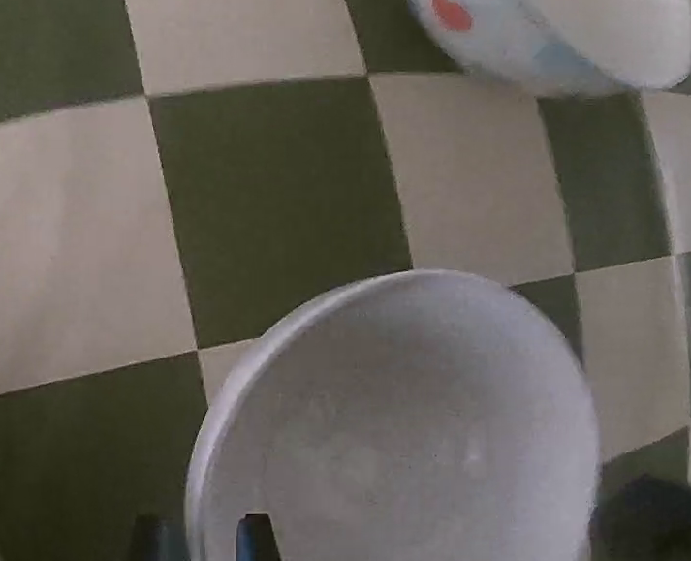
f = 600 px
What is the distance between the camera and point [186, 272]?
~16.3 cm.

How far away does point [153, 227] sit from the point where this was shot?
~16.0 cm.

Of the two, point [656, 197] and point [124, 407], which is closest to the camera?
Point [124, 407].

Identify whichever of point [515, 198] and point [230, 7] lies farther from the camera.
Point [515, 198].

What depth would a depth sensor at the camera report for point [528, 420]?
~15.9 cm.

